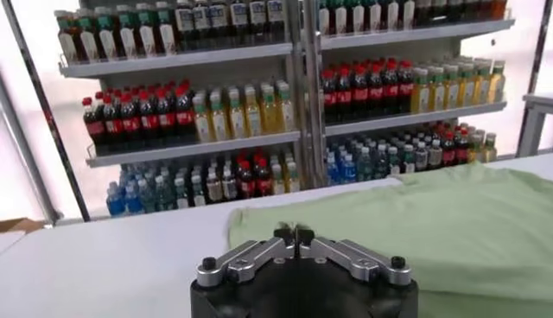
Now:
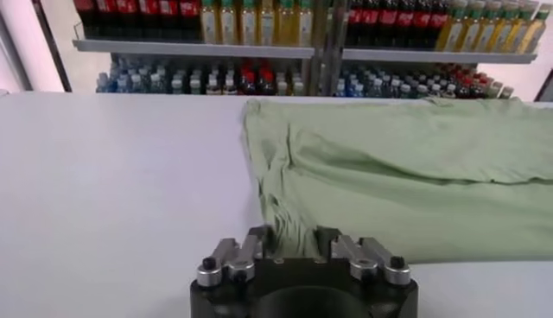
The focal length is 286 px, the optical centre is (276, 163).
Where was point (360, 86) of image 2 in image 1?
[350, 156]
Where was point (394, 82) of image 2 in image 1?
[380, 147]
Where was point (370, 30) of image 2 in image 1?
[347, 107]
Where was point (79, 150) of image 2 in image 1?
[83, 286]
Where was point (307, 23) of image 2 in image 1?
[289, 112]
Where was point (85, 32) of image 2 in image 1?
[96, 151]
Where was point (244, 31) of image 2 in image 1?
[234, 127]
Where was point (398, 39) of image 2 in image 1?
[374, 110]
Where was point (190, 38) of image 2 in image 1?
[188, 141]
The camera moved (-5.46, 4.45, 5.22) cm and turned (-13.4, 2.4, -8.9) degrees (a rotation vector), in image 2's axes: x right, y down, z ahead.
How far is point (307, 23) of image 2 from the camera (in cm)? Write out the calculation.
Same point in image 1: (289, 112)
Lens distortion: small
With the camera's turn undone = (289, 112) rotated by (13.4, -2.4, 8.9) degrees = (291, 41)
Disparity in y = 41 - 23 = 18 px
Pixels from centre = 41 - 163 = -122 px
Depth = (focal length × move down - pixels from centre × move ahead) / disparity = (286 × 4.45 - (-122) × 5.22) / 18 = (1272.7 - (-636.84)) / 18 = 1909.54 / 18 = 106.1 cm
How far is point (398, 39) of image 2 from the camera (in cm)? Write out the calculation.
Same point in image 1: (374, 110)
Lens distortion: small
With the camera's turn undone = (374, 110) rotated by (13.4, -2.4, 8.9) degrees = (380, 54)
Disparity in x = 380 - 398 = -18 px
Pixels from centre = 380 - 276 = 104 px
Depth = (focal length × move right - pixels from centre × move ahead) / disparity = (286 × (-5.46) - 104 × 5.22) / (-18) = (-1561.56 - 542.88) / (-18) = -2104.44 / (-18) = 116.9 cm
